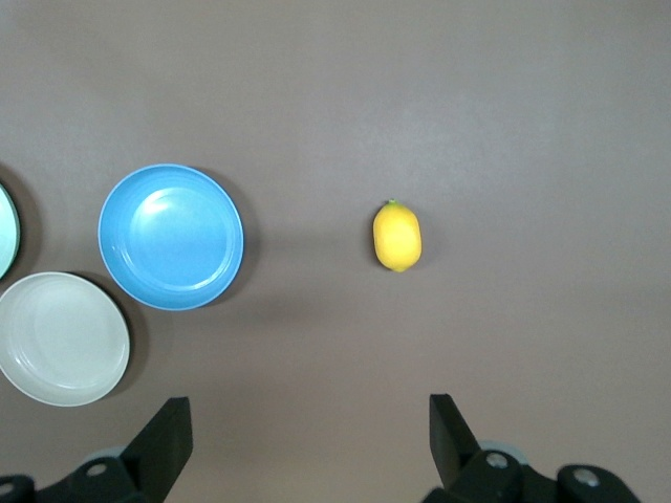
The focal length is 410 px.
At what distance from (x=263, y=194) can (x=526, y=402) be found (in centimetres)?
48.0

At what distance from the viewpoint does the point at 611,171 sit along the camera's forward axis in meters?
0.532

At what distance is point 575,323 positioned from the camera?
564 mm

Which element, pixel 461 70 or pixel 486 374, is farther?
pixel 486 374

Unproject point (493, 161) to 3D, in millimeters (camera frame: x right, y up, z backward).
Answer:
(206, 121, -536)

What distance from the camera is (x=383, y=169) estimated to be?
1.783 feet

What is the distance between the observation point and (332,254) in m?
0.563

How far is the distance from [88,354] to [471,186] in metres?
0.593

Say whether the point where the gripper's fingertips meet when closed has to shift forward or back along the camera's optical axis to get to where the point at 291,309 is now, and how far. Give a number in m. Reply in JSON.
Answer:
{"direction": "forward", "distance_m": 0.413}

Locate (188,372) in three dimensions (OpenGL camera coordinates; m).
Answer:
(-0.221, -0.176, -0.596)

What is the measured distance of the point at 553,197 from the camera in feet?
1.772

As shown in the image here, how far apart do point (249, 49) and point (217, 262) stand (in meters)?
0.285

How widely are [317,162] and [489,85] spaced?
24.5cm

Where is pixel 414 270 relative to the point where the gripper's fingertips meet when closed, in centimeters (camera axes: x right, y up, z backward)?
(11.7, 3.5, -39.8)

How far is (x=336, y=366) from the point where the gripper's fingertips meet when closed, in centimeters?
43.5

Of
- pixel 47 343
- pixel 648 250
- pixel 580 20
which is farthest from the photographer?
pixel 47 343

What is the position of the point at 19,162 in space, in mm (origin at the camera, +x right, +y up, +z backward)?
(-443, 126, -560)

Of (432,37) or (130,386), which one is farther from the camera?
(130,386)

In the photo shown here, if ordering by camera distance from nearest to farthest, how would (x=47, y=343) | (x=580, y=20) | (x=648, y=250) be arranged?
(x=580, y=20) < (x=648, y=250) < (x=47, y=343)

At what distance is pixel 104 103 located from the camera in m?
0.544

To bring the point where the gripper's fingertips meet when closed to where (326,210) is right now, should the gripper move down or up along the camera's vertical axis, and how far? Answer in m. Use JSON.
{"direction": "up", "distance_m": 0.118}

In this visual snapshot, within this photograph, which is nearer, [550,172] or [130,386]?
[550,172]

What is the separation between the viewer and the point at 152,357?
595mm

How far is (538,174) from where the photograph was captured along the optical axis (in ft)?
1.760

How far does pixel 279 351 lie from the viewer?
586 mm

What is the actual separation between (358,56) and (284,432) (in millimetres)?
541

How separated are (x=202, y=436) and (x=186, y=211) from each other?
34.0 cm
